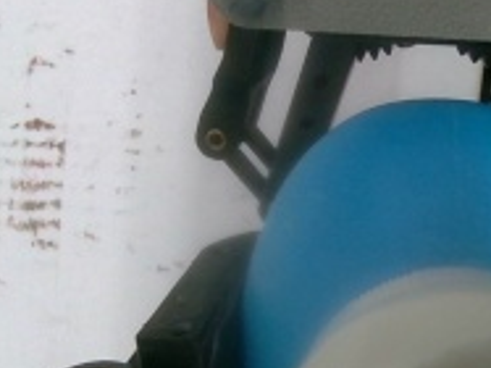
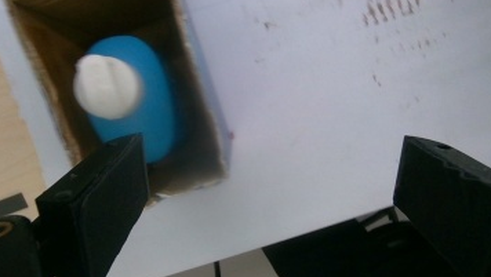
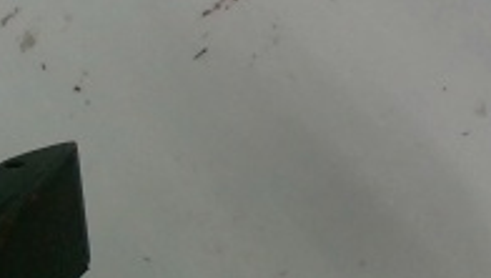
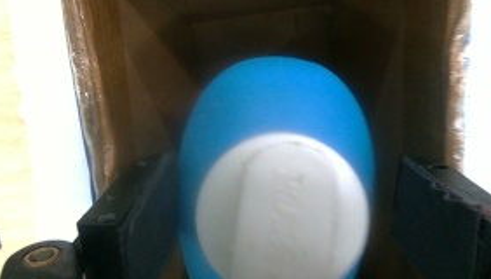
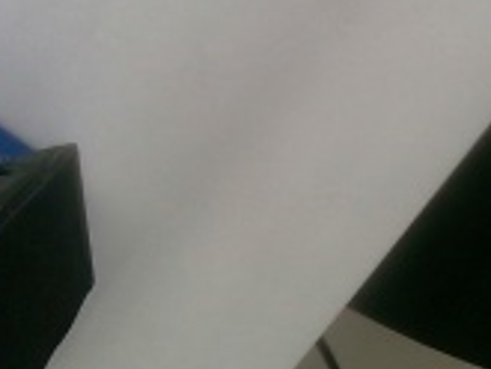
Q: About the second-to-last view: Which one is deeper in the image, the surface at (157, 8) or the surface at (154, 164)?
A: The surface at (157, 8)
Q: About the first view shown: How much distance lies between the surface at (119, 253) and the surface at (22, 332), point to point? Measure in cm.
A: 7.4 cm
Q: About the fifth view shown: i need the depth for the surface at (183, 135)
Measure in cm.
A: 29.9 cm
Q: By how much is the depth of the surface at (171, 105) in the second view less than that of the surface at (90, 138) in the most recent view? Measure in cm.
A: 10.9 cm
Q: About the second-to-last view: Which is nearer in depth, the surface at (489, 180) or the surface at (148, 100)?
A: The surface at (148, 100)
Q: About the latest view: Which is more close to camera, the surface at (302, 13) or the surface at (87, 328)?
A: The surface at (302, 13)
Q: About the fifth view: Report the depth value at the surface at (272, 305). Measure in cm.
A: 31.6 cm
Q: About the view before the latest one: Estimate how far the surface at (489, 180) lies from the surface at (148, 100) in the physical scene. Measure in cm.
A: 24.3 cm
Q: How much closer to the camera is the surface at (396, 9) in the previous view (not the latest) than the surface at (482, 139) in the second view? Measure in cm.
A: 25.3 cm
